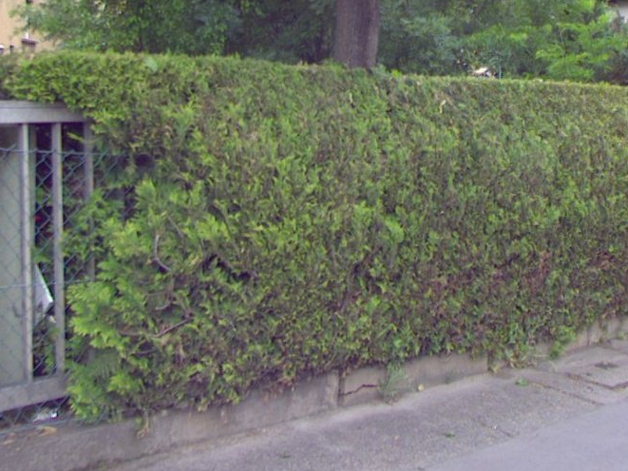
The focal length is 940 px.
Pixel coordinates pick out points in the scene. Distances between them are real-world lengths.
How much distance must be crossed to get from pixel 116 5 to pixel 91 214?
1029 cm

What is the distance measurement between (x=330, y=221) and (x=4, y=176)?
4.67 ft

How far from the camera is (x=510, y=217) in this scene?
518 centimetres

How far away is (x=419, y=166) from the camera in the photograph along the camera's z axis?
465cm

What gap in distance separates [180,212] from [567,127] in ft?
9.02

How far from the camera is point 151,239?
145 inches

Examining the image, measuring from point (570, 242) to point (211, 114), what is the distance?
2.74 metres

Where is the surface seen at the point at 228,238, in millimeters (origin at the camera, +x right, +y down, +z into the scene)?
(-348, 11, 3840)

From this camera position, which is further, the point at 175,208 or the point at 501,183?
the point at 501,183

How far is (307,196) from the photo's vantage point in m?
4.12

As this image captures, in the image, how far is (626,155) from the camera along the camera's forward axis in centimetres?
596

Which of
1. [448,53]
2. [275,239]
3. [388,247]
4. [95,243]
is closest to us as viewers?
[95,243]

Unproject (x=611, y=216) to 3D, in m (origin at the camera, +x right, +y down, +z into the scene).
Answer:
(1.83, -0.12, 5.88)

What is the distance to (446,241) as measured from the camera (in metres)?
4.82

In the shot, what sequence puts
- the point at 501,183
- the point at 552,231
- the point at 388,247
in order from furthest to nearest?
1. the point at 552,231
2. the point at 501,183
3. the point at 388,247

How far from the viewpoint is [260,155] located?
3933 millimetres

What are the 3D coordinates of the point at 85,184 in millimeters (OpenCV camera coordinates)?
(-905, -196, 3713)

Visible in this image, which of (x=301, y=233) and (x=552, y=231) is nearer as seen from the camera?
(x=301, y=233)

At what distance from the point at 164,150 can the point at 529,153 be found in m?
2.37

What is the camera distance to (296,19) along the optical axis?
1304cm

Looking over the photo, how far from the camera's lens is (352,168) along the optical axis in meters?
4.31

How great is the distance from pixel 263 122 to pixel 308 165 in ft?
0.92

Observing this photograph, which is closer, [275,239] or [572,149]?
[275,239]
